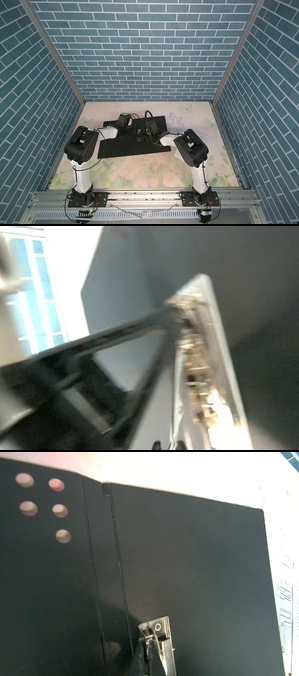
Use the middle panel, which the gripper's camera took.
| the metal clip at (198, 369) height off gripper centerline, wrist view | up 2 cm |
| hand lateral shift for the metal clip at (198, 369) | right 2 cm |
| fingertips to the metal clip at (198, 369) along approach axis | 4 cm |
